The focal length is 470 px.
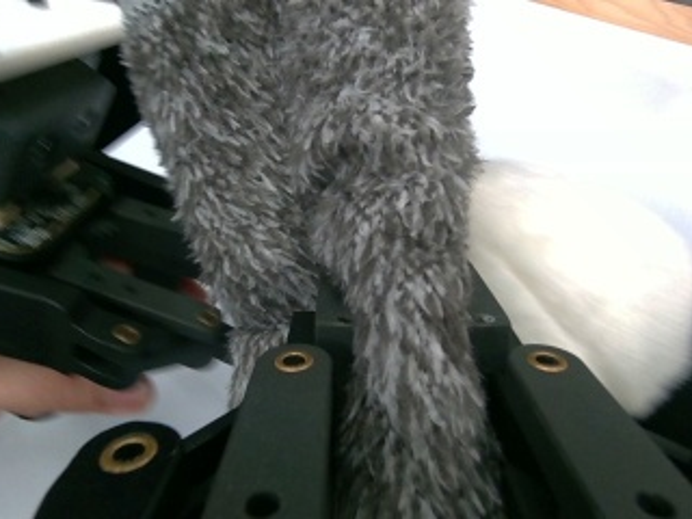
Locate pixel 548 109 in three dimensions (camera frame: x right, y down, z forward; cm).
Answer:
(13.3, -9.9, 30.5)

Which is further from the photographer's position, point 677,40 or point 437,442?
point 677,40

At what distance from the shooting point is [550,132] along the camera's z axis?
0.295 metres

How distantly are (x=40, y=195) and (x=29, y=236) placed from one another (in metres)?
0.016

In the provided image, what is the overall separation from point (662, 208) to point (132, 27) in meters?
0.266

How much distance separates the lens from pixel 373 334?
0.242 feet

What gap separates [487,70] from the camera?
13.32 inches

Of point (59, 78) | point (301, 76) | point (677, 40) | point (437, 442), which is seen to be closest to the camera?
point (437, 442)

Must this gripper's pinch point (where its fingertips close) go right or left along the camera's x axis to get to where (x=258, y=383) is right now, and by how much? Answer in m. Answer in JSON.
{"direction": "left", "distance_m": 0.023}

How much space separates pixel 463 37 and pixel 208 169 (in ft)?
0.176

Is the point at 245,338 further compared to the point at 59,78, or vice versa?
the point at 59,78

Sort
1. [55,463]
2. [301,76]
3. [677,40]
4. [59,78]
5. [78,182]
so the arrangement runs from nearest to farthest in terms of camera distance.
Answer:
[301,76], [59,78], [78,182], [55,463], [677,40]

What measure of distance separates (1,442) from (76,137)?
0.242 m

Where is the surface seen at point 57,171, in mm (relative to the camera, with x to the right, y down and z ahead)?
(-86, -26, 140)

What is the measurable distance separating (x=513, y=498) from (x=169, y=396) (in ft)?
0.797

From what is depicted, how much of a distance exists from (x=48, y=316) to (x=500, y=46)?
1.128 ft

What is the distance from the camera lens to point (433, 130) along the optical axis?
0.078 m

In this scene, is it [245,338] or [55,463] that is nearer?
[245,338]

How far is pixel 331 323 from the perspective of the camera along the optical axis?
78 mm

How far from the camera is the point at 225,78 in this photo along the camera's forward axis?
92 mm

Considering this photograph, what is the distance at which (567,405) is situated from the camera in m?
0.062

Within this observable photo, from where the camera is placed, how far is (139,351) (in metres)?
0.125

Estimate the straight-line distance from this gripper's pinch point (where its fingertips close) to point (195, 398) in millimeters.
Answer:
191

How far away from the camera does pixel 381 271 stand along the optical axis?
0.075m

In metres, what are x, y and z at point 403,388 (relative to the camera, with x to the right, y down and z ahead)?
(0.008, 0.019, 0.068)

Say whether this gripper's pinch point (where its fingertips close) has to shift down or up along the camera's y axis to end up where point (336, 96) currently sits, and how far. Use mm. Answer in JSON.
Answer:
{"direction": "up", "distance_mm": 36}

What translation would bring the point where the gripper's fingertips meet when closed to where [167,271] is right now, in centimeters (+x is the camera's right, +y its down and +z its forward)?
(-7.1, -0.2, 4.9)
